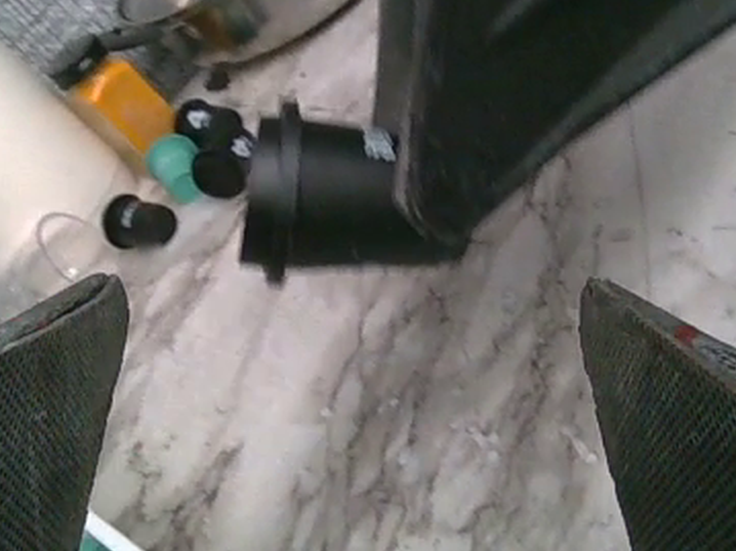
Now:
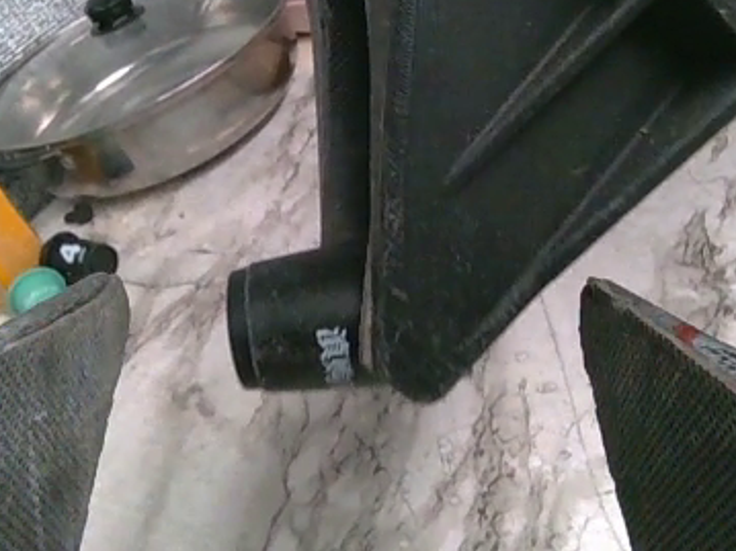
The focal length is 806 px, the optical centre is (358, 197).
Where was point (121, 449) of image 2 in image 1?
[231, 299]
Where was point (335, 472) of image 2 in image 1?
[404, 321]
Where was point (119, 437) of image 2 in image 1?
[230, 287]
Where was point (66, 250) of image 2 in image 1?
[193, 117]
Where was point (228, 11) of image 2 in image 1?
out of view
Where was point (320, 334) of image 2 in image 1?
moved
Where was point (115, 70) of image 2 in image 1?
out of view
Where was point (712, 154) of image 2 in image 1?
out of view
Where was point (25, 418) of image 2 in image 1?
on the gripper
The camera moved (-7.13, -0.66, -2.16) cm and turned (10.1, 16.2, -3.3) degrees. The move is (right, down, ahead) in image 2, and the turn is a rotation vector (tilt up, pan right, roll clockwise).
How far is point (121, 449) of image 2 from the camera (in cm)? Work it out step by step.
Same point in image 1: (231, 299)
Lens distortion: small
With the camera's turn undone = (231, 299) rotated by (-10.1, -16.2, 3.3) degrees = (-43, 450)
Disparity in x = -43 - 121 = -164 px
Pixels from centre = -43 - 358 = -401 px
Depth = (focal length * move right - pixels from centre * move ahead) / disparity = (806 * (-7.13) - (-401) * (-2.16)) / (-164) = (-5746.78 - 866.16) / (-164) = -6612.94 / (-164) = 40.3 cm
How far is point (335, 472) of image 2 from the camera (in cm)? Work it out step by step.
Same point in image 1: (404, 321)
Lens distortion: small
With the camera's turn undone = (404, 321) rotated by (-10.1, -16.2, 3.3) degrees = (157, 474)
Disparity in x = 157 - 335 = -178 px
Pixels from centre = 157 - 358 = -201 px
Depth = (focal length * move right - pixels from centre * move ahead) / disparity = (806 * (-7.13) - (-201) * (-2.16)) / (-178) = (-5746.78 - 434.16) / (-178) = -6180.94 / (-178) = 34.7 cm
